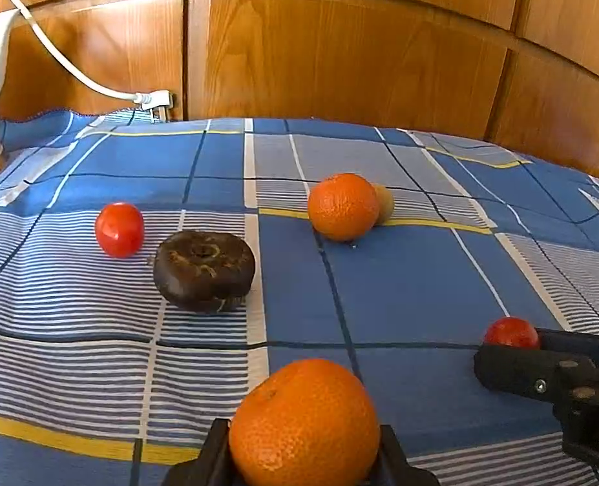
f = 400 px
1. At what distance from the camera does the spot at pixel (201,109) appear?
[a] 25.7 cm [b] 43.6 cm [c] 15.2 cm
[b] 43.6 cm
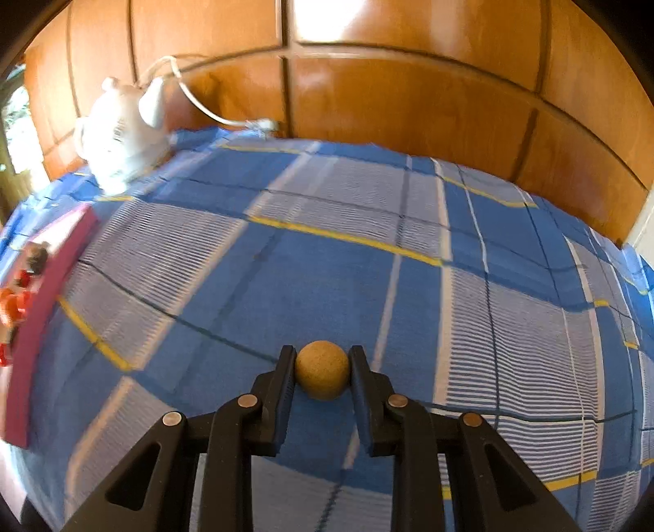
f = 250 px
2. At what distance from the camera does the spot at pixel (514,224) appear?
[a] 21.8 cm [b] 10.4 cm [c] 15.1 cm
[a] 21.8 cm
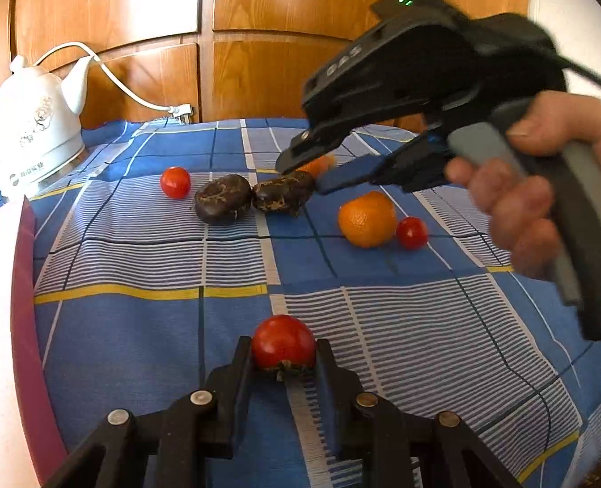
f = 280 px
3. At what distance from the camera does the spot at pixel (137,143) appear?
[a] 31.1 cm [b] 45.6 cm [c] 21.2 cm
[a] 31.1 cm
